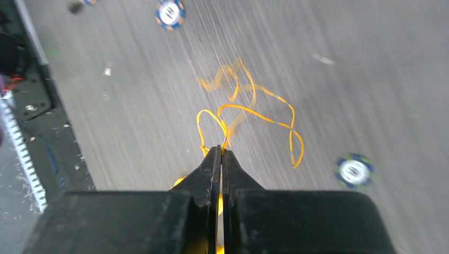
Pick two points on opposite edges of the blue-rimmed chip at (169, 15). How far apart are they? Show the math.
Actual size ~ 4.1 cm
Endpoints: (155, 15), (185, 15)
Size in the image = 185 - 155 = 30 px
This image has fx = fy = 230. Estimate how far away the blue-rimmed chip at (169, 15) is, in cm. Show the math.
Depth = focal length * actual size / size in the image = 230 * 4.1 / 30 = 31.4 cm
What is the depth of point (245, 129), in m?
0.29
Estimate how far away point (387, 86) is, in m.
0.25
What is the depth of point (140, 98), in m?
0.32
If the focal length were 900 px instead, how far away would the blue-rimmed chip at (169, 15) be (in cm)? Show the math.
Depth = focal length * actual size / size in the image = 900 * 4.1 / 30 = 123.0 cm
